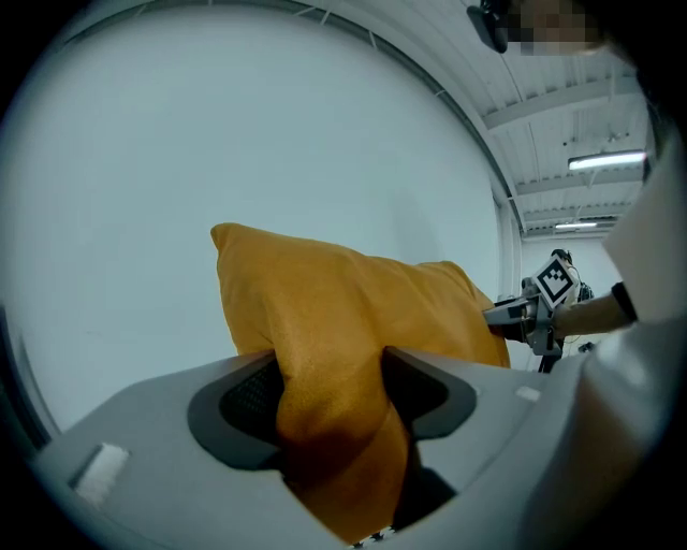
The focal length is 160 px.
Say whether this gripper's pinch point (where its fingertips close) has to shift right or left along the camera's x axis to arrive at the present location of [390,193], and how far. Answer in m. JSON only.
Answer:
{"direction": "right", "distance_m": 0.152}

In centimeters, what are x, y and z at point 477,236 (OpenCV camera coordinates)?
(90.0, -24.9, 88.4)

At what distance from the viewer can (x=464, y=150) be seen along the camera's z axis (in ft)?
3.072

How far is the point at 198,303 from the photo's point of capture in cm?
25.6

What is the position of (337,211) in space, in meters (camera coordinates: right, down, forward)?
(-0.011, -0.164, 0.404)

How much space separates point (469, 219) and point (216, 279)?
1227 mm

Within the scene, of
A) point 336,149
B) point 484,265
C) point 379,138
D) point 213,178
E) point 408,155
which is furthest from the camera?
point 484,265

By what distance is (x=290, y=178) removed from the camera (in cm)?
34.5

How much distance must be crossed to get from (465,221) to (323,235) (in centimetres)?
88.6

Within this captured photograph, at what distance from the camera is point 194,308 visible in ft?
0.827

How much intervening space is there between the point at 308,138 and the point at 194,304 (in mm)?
490

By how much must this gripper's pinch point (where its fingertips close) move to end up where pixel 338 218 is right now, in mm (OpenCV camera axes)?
(-17, -197, 295)

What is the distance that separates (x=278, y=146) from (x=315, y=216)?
8.15 inches

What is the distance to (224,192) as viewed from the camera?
279mm

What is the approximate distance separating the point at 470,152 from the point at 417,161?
3.739 feet

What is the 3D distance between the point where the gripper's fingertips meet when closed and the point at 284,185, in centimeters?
37.5

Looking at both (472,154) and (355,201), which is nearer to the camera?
(355,201)

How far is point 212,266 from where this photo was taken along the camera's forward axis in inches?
10.68

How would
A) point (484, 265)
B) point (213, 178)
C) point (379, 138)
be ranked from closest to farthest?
point (213, 178), point (379, 138), point (484, 265)

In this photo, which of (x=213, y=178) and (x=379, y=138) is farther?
(x=379, y=138)

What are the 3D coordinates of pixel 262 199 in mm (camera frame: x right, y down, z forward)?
(-174, -165, 317)

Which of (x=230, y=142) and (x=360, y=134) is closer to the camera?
(x=230, y=142)

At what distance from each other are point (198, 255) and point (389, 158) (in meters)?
0.641

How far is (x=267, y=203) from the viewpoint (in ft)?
1.060

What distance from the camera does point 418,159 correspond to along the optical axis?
0.589m

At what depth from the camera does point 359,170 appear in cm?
43.8
